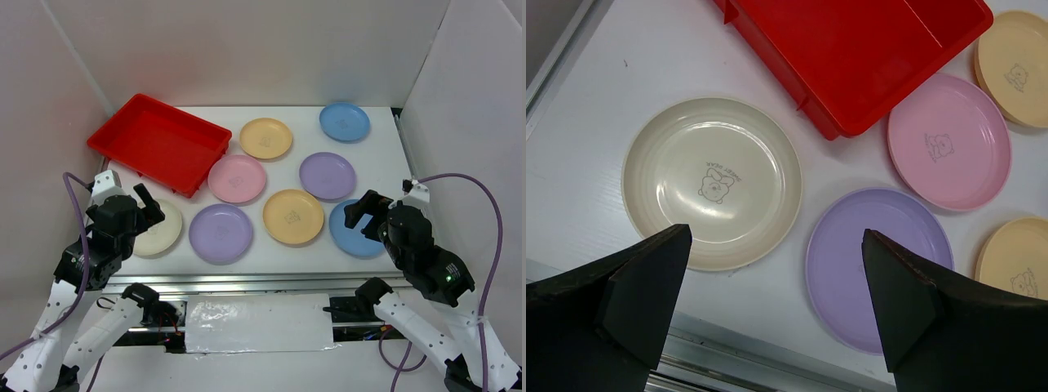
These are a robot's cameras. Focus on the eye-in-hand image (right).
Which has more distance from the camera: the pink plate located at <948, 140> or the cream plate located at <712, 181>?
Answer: pink plate
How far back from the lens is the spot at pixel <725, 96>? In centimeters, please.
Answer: 38.2
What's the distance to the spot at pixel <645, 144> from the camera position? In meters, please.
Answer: 0.362
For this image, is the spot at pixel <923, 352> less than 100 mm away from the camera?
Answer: yes
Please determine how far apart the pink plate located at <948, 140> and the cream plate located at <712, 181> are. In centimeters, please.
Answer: 34.1
